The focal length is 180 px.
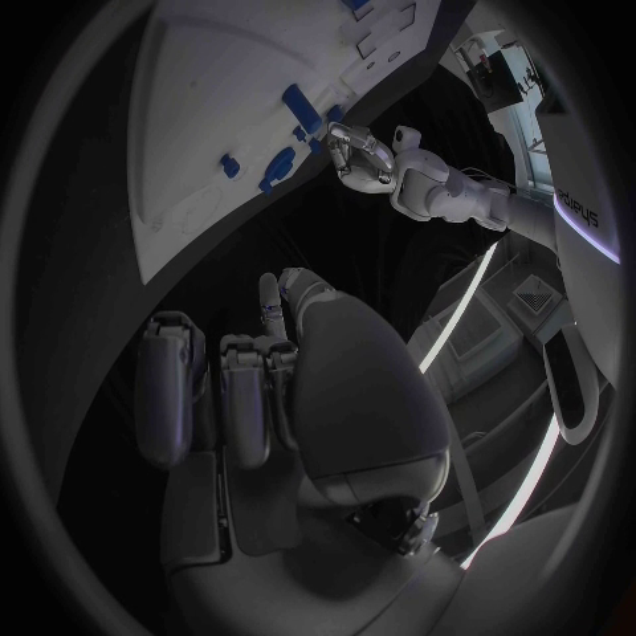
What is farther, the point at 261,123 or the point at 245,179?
the point at 245,179

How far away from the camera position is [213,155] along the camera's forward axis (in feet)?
0.336

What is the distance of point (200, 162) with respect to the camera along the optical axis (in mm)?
96

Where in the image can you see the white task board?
[200, 119]

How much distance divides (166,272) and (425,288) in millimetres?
1353

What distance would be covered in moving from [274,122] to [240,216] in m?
0.238

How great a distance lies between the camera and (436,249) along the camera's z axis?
99.9 centimetres

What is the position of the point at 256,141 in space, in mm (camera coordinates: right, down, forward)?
(-56, -137, 135)

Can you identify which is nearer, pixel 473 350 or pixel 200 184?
pixel 200 184

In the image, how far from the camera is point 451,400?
1610 millimetres

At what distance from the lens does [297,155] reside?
305mm

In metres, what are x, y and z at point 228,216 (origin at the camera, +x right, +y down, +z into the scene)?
(-0.151, -0.143, 0.274)

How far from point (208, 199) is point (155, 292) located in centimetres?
14.7

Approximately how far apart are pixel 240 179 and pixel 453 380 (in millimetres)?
2355

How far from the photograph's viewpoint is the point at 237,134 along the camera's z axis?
0.105m

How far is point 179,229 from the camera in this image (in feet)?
0.523

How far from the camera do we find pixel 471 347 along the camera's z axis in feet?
5.232

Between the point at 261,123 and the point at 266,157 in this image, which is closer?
the point at 261,123
